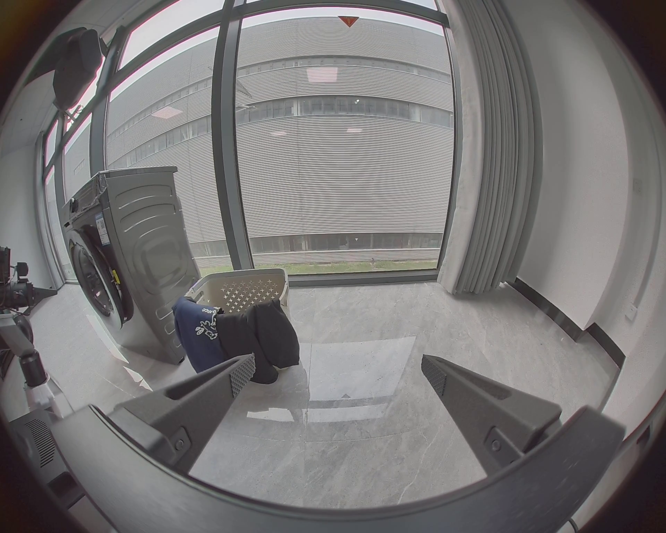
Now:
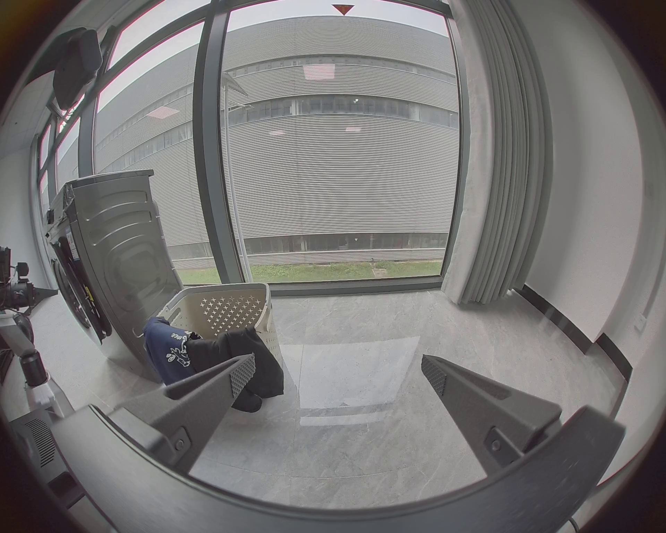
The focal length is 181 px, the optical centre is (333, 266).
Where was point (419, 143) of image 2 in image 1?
[416, 147]
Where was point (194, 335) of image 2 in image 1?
[221, 310]
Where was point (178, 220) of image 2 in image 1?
[192, 216]
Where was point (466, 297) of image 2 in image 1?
[460, 287]
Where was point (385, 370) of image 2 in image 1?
[387, 348]
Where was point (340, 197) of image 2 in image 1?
[344, 196]
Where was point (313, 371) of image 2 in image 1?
[323, 349]
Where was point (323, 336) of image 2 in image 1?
[330, 320]
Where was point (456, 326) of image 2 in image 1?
[451, 312]
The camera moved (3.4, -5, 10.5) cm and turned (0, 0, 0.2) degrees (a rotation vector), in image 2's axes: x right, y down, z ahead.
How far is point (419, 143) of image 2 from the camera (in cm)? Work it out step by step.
Match in image 1: (416, 147)
Lens distortion: too large to triangulate
Estimated depth: about 85.4 cm
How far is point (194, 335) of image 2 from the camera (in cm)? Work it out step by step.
Match in image 1: (221, 310)
Lens distortion: too large to triangulate
Estimated depth: about 41.7 cm
